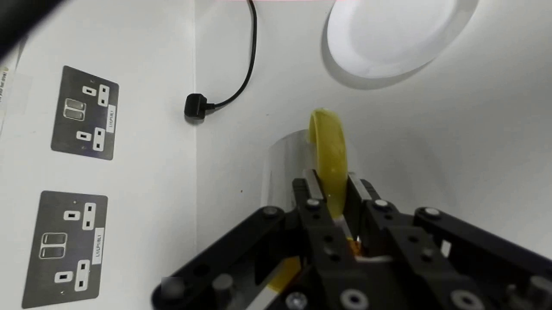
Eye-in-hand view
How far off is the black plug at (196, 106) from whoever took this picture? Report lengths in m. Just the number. 0.586
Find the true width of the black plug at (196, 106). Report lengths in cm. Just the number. 4.8
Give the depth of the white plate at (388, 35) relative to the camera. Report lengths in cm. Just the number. 39.1
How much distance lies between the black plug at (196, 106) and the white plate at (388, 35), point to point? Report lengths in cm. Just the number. 36.7
